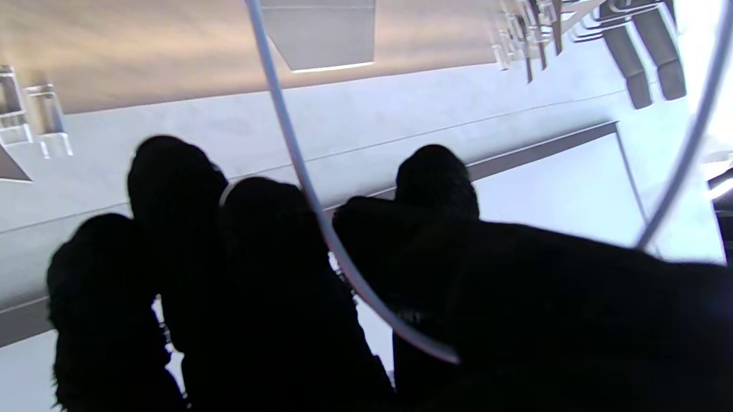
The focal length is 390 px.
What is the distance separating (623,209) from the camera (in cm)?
86.8

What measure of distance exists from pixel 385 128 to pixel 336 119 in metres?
0.073

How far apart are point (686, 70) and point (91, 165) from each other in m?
1.260

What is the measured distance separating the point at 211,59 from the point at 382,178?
242 mm

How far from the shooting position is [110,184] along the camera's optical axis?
12.93 inches

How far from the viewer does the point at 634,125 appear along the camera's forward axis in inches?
35.38

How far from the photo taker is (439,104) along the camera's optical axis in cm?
55.9

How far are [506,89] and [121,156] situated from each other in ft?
1.839

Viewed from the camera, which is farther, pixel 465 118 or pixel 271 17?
pixel 465 118

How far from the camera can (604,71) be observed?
2.757 ft

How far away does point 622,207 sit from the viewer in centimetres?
86.8

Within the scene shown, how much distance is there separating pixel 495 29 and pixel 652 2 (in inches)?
22.75

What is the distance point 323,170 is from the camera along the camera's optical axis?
45.2 centimetres

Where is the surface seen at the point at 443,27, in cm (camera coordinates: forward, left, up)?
(56.6, -10.9, 25.6)

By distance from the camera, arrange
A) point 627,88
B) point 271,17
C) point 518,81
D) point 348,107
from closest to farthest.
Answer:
point 271,17
point 348,107
point 518,81
point 627,88

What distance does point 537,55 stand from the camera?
0.710 metres

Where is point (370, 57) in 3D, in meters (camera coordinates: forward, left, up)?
(0.493, -0.004, 0.188)

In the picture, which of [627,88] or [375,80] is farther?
[627,88]

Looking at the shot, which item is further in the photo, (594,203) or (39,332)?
(594,203)

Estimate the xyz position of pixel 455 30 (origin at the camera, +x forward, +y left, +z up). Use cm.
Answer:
(58.2, -12.9, 25.8)

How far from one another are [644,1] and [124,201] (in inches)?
45.17

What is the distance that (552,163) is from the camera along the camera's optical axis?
0.724 metres

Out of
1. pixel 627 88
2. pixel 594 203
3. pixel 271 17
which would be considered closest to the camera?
pixel 271 17
